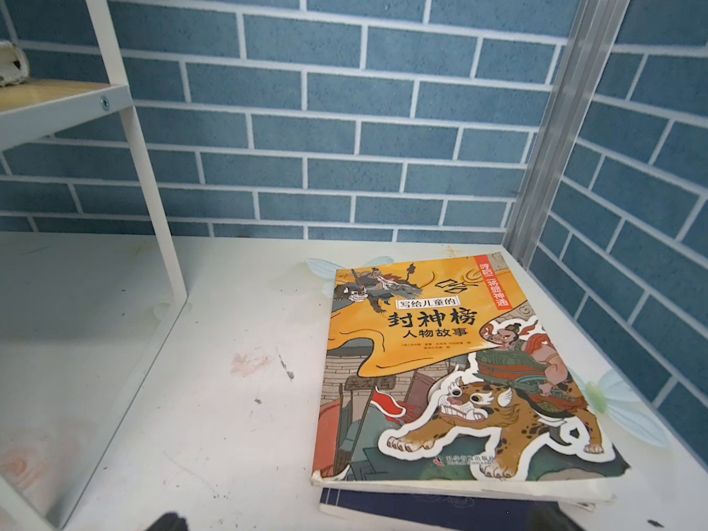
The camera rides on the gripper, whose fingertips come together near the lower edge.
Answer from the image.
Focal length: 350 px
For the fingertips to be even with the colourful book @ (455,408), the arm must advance 126 mm.
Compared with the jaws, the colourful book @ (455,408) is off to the right.
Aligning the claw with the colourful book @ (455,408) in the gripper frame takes 70 mm to the right and 68 mm down.
